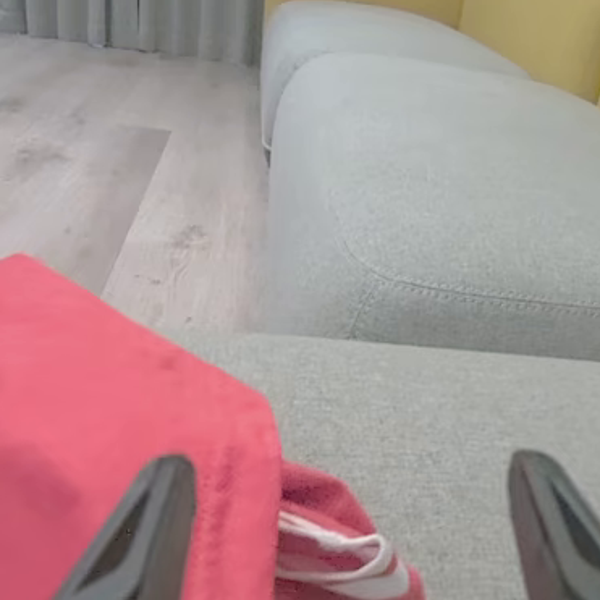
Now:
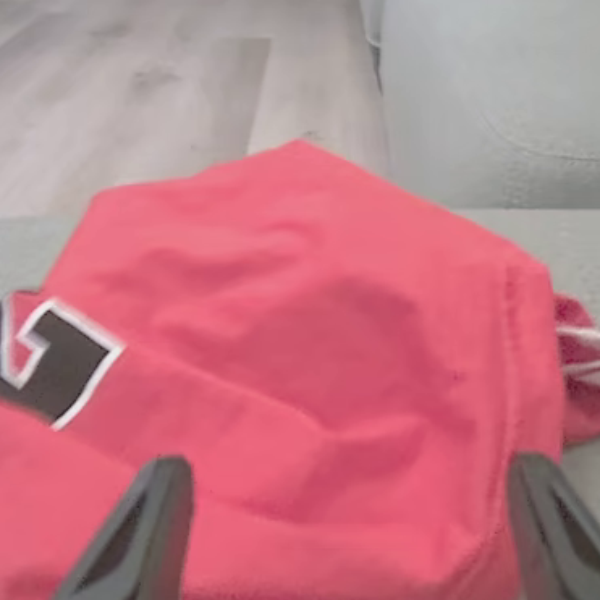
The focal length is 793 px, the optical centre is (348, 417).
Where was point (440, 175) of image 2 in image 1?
[293, 289]
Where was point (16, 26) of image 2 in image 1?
out of view
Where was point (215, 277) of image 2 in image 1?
out of view
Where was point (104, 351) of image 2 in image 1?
out of view
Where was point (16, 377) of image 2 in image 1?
out of view
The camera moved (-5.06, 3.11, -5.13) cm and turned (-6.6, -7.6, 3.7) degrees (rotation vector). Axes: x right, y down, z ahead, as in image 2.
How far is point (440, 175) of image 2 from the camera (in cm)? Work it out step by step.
Match in image 1: (293, 289)
Lens distortion: small
With the camera's turn undone = (293, 289) rotated by (6.6, 7.6, -3.7) degrees = (387, 194)
Shift in x = 387 - 440 = -53 px
Pixels from centre = 387 - 348 = 39 px
Depth = (focal length · move right - pixels from centre · move ahead) / shift = (793 · (-5.06) - 39 · (-5.13)) / (-53) = (-4012.58 - (-200.07)) / (-53) = -3812.51 / (-53) = 71.9 cm
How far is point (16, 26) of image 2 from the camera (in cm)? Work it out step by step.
Match in image 1: out of view, so can't triangulate
Depth ≈ 221.7 cm
